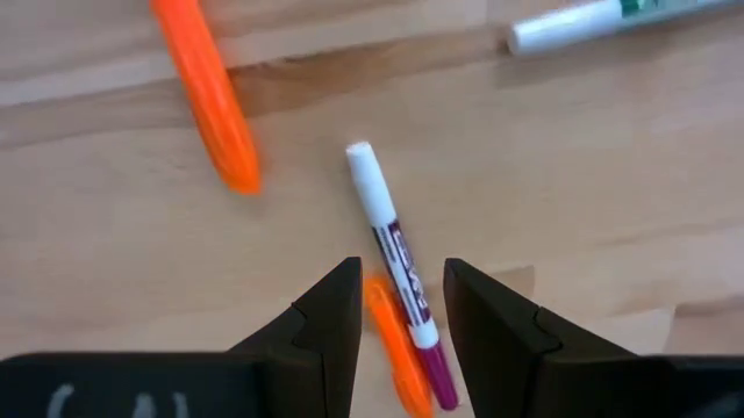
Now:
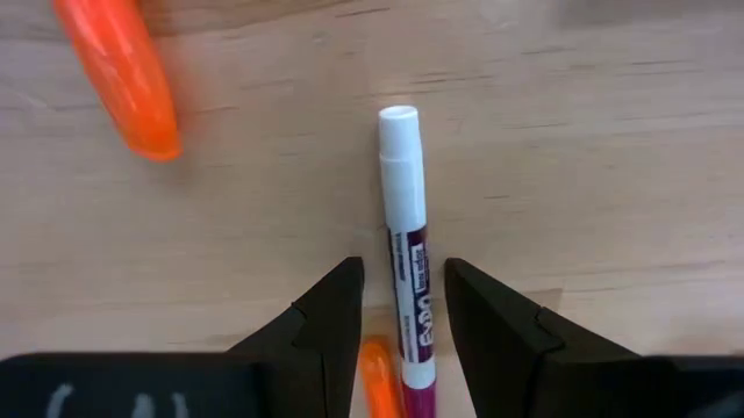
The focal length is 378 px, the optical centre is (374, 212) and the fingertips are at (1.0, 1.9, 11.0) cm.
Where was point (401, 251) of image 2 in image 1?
[387, 241]
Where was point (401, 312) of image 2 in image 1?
[400, 288]
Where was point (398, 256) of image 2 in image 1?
[386, 245]
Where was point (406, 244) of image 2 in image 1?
[389, 234]
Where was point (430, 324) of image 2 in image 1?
[422, 292]
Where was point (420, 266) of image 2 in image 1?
[402, 246]
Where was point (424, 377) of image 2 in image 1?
[428, 338]
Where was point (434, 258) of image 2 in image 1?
[424, 247]
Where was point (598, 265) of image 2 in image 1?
[555, 245]
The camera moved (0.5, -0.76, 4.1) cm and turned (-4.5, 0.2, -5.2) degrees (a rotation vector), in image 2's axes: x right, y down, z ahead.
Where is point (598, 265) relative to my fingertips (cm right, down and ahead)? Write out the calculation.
Match in image 1: (555, 245)
Lens distortion: small
With the camera's turn undone = (555, 245) rotated by (4.5, -0.2, 5.2) degrees = (550, 231)
Parallax in x = 550 - 598 = -48 px
Pixels from centre = 550 - 374 = 176 px
Depth = (focal length · move right - pixels from centre · move ahead) / parallax = (378 · 0.5 - 176 · 4.1) / (-48) = (189 - 721.6) / (-48) = -532.6 / (-48) = 11.1 cm
Right of the camera = (x - centre x) · depth / focal length = (598 - 374) · 11.1 / 378 = 6.6 cm
Down from the camera = (y - centre y) · depth / focal length = (265 - 212) · 11.1 / 378 = 1.6 cm
From the fingertips = (right, down, depth) - fingertips = (6.6, 1.6, 11.1) - (1.0, 1.9, 11.0) = (5.6, -0.3, 0.1) cm
Between the fingers? no
